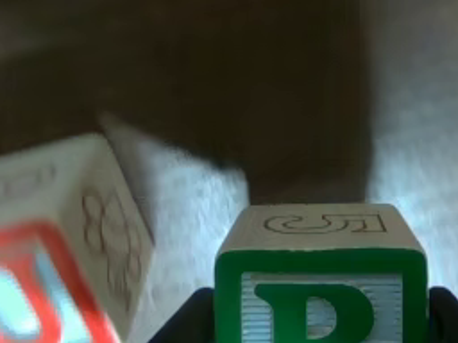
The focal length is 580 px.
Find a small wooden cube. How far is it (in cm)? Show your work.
Location: (321, 263)
Edge pixels: (215, 321), (426, 321)
Apparent size = 426 - 215 = 211 px
Physical size ~ 2.9 cm
Depth = focal length * physical size / apparent size = 580 * 2.9 / 211 = 8.0 cm
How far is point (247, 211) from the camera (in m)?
0.10
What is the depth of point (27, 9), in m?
0.10
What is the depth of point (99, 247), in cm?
9.7
